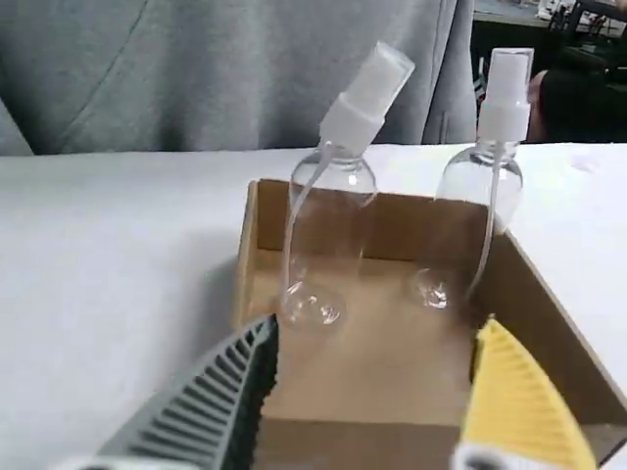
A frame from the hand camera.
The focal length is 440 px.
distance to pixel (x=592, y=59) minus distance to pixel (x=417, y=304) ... 111 cm
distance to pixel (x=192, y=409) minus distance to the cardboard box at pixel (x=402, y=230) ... -19 cm
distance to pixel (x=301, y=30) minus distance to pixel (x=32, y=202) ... 6 cm
